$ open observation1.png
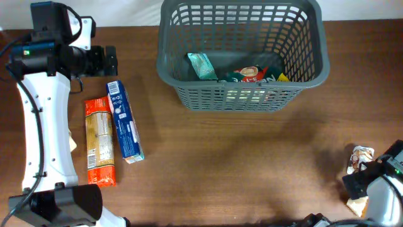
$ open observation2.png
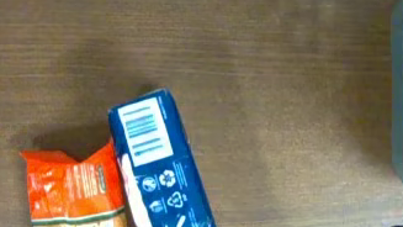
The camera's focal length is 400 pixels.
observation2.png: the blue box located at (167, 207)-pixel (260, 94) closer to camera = blue box located at (167, 207)
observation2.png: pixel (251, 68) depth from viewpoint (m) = 0.390
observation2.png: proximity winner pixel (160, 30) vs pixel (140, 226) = pixel (140, 226)
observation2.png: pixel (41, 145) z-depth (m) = 0.372
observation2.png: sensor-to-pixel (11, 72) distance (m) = 0.377
